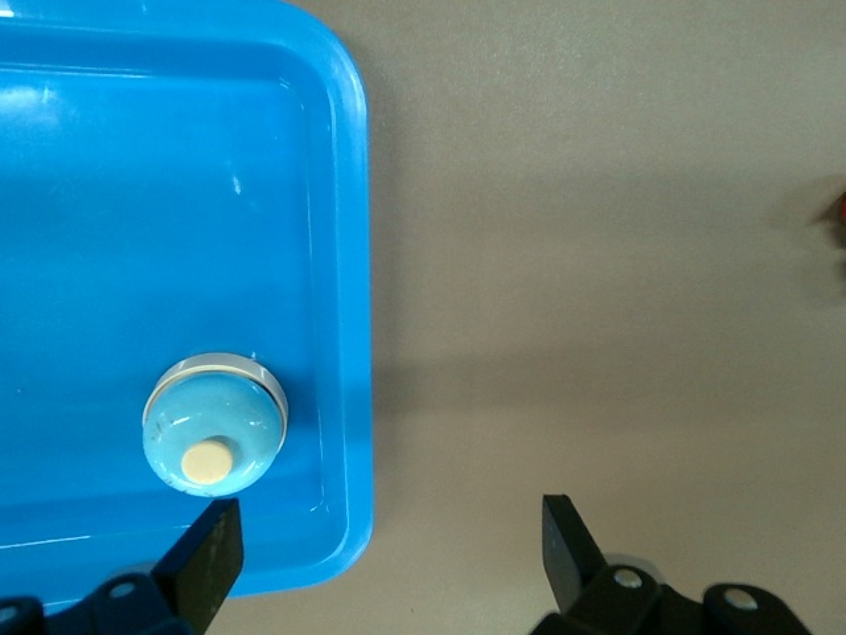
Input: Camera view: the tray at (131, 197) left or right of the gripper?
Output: Left.
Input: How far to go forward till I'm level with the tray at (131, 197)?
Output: ~2.3 in.
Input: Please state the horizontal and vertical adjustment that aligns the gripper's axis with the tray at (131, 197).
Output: Left: 4.3 in; up: 4.1 in.
